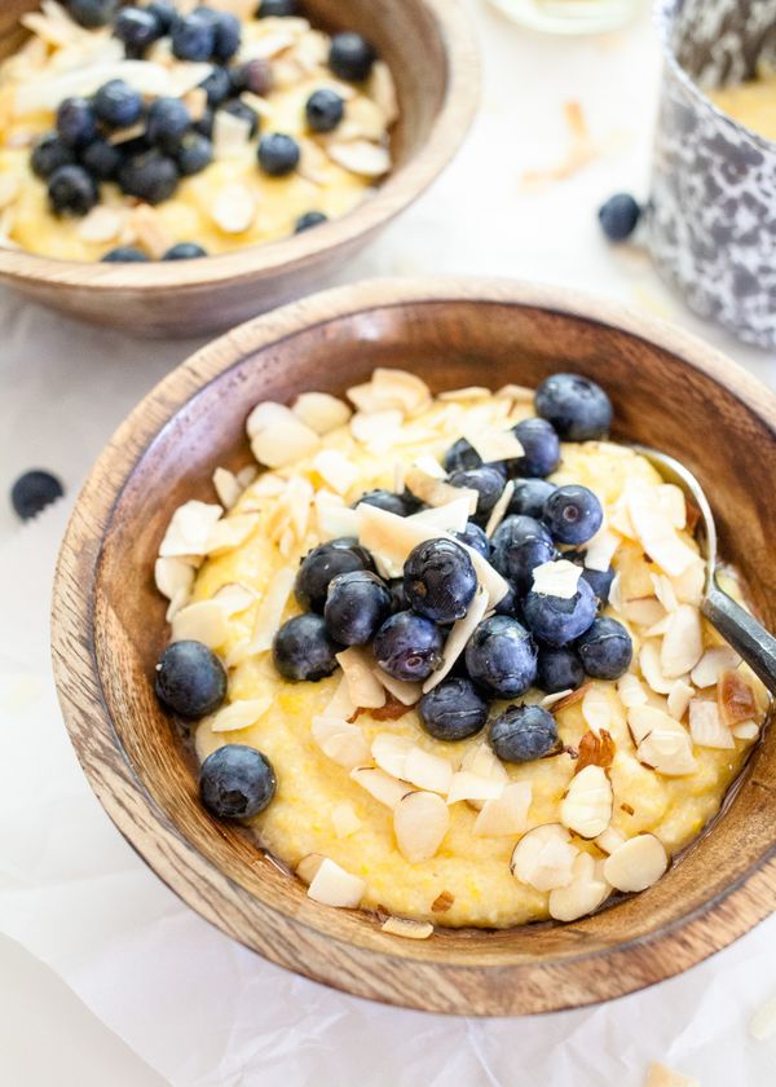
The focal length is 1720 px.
<question>How far apart, point to point, are the toasted coconut chip at pixel (272, 610) and the toasted almond slice at pixel (420, 826) (centimetres)?</question>
<answer>approx. 5.5 cm</answer>
<question>depth from camera for the toasted almond slice at pixel (420, 826)
(Unit: centimetres)</question>
<answer>approx. 31.0 cm</answer>
<question>Say the depth of the toasted coconut chip at pixel (272, 610). (Unit: centimetres)</question>
<answer>approx. 33.7 cm</answer>
<question>What gripper opening do I need for the blueberry at pixel (440, 580) (centimetres)?</question>
<answer>approx. 1.5 cm</answer>
<question>How far does the camera sit from the blueberry at pixel (440, 580) (centimetres)?</question>
<answer>approx. 30.9 cm</answer>
